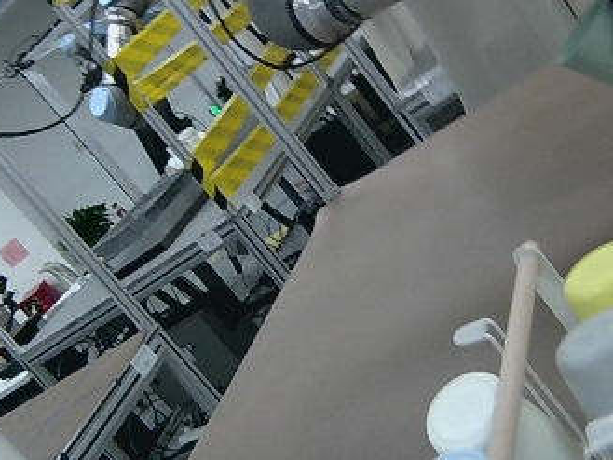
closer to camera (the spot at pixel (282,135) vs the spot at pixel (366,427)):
the spot at pixel (366,427)
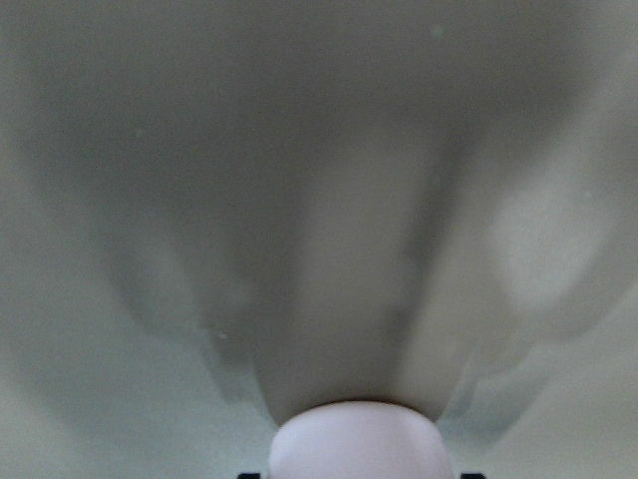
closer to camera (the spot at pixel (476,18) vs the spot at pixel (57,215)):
the spot at pixel (476,18)
